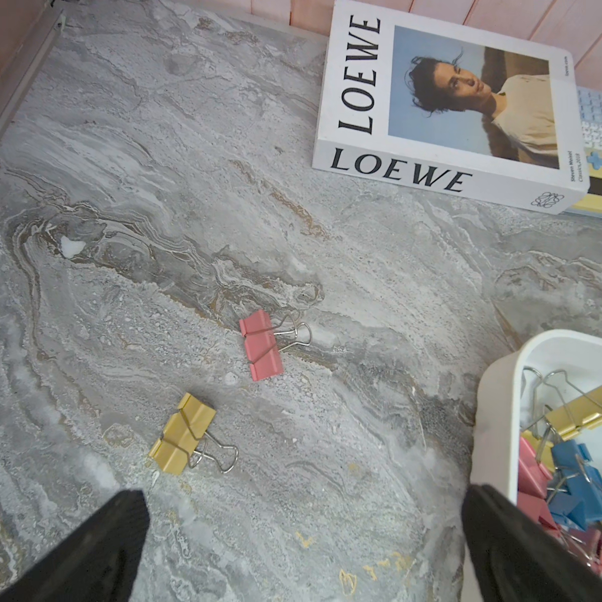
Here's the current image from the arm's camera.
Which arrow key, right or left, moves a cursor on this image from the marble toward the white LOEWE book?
right

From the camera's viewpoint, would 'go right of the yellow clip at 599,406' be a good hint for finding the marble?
no

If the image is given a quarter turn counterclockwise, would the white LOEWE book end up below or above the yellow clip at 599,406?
below

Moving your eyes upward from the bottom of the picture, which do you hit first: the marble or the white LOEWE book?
the marble

